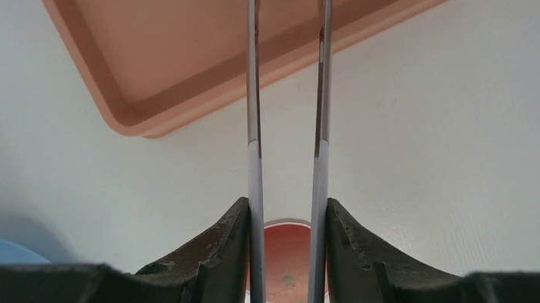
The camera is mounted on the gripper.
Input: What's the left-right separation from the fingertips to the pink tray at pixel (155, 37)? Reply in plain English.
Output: Measured left/right from the fingertips, the pink tray at pixel (155, 37) sits 95mm to the left.
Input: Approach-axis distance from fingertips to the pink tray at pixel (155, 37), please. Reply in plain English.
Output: The forward offset of the pink tray at pixel (155, 37) from the gripper's fingertips along the gripper's axis is 137mm.
